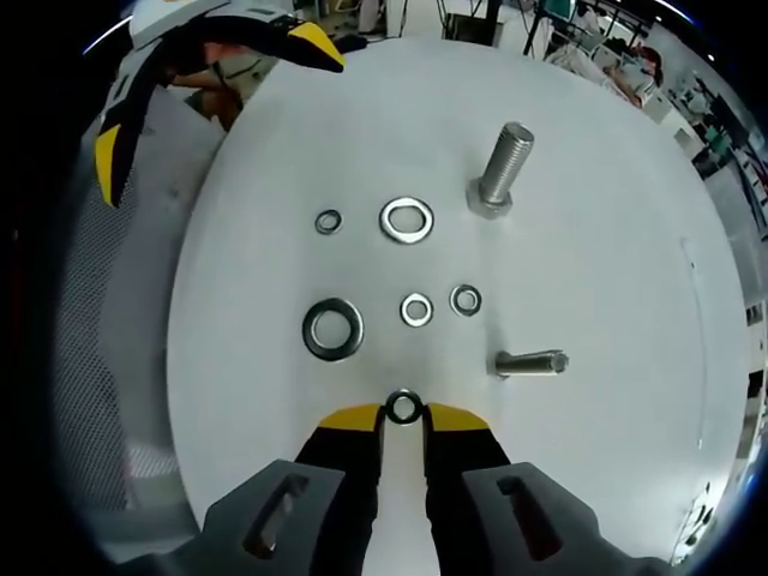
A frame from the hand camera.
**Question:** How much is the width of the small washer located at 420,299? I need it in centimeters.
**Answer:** Something like 2 centimeters.

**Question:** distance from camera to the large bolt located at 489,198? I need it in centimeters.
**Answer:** That's 15 centimeters.

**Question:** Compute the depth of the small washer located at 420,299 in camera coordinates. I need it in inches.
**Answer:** Depth: 6 inches.

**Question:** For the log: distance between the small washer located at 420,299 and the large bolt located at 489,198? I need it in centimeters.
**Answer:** I'd say 8 centimeters.

